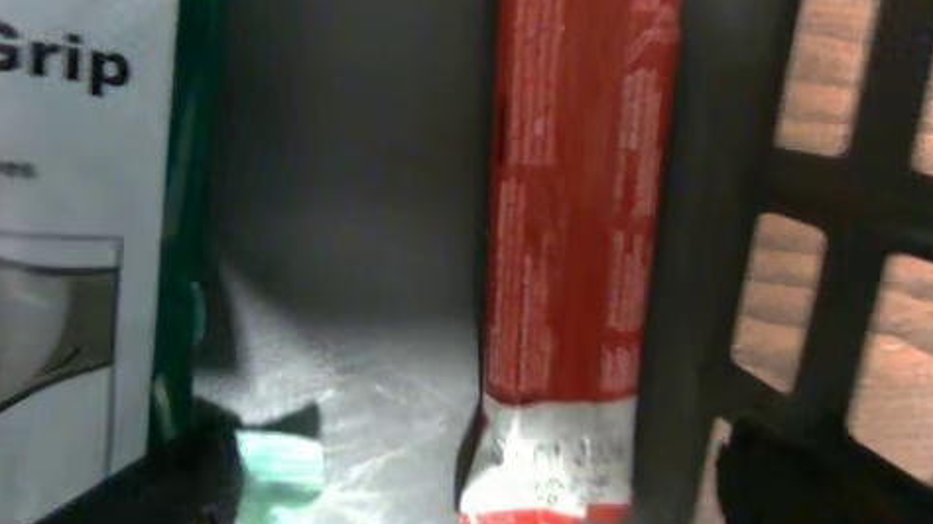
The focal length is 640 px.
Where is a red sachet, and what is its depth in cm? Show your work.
Position in the image: (573, 168)
Endpoints: (490, 209), (655, 222)
Span in pixels = sqrt((655 - 490)**2 + (222 - 209)**2) = 166 px
True span ~ 2.7 cm
Depth = focal length * true span / span in pixels = 640 * 2.7 / 166 = 10.4 cm
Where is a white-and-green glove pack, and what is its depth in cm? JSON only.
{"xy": [0, 168], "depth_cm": 7.5}
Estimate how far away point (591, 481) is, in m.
0.114
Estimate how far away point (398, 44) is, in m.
0.095
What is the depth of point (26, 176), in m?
0.076
